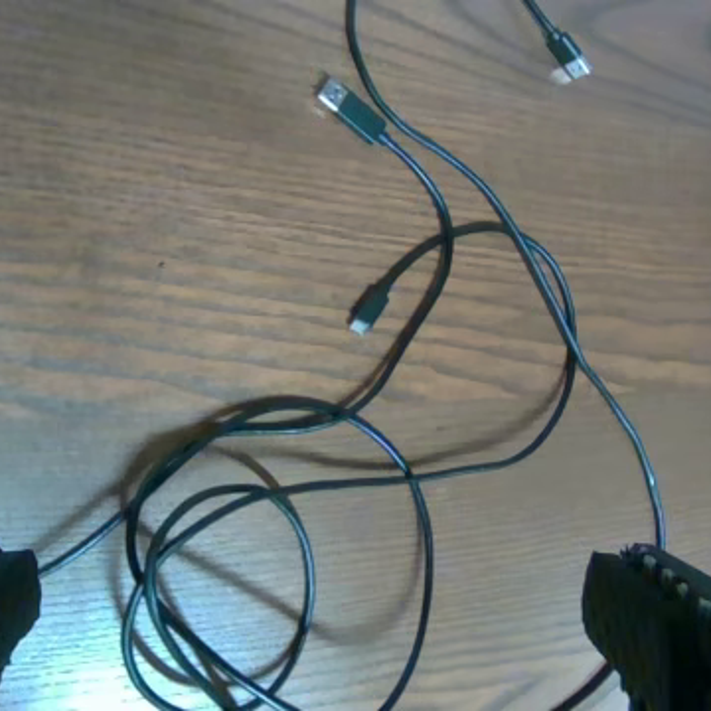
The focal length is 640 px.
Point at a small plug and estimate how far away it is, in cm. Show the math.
Position in the image: (374, 299)
Edges: (354, 332), (383, 285)
Apparent size = sqrt((383 - 354)^2 + (332 - 285)^2) = 55 px
True size ≈ 3.2 cm
Depth = focal length * true size / apparent size = 640 * 3.2 / 55 = 37.2 cm
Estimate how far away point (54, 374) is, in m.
0.29
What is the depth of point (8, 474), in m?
0.28
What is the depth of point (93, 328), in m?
0.30
